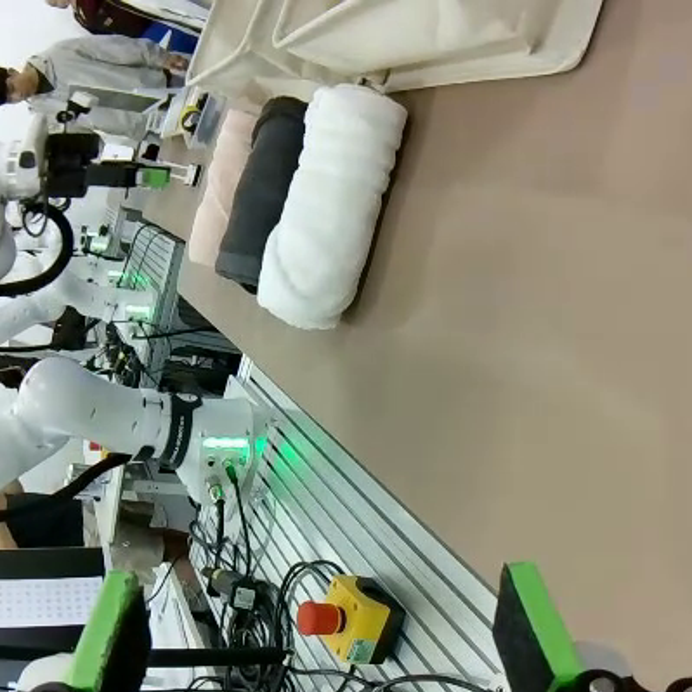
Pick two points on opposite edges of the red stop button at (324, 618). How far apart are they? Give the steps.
Real size ≈ 5.2 cm
Edges: (297, 618), (346, 618)
Apparent size = 346 − 297 = 49 px
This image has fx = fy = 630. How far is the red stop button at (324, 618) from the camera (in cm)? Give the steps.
Depth = focal length × real size / apparent size = 630 × 5.2 / 49 = 66.9 cm
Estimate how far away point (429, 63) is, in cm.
41.7
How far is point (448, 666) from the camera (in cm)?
59.7
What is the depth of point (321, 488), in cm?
86.3
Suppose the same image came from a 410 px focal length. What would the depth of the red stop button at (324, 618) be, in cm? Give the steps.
Depth = focal length × real size / apparent size = 410 × 5.2 / 49 = 43.5 cm
